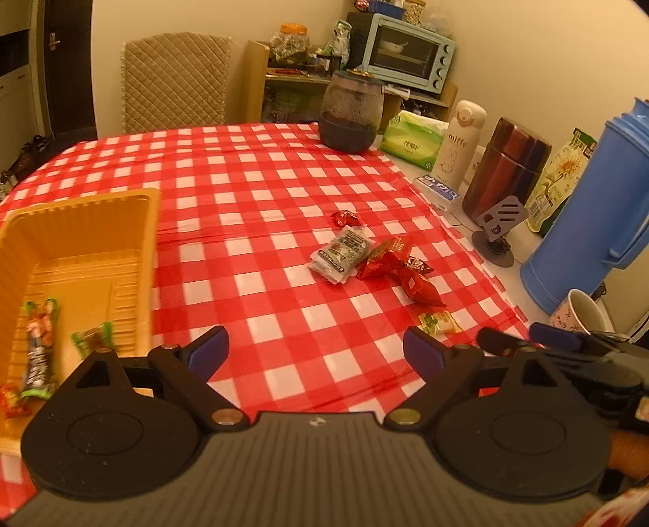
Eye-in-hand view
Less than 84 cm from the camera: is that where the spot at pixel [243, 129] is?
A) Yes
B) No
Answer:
A
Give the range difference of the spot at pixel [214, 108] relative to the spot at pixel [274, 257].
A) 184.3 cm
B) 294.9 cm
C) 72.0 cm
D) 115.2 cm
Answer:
C
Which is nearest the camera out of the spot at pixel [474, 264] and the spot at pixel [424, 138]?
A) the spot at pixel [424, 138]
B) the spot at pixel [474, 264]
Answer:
B
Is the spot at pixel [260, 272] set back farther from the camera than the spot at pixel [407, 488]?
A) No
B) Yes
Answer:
B
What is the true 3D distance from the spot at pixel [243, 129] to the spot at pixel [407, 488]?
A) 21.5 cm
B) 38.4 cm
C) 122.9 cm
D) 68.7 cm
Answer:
D
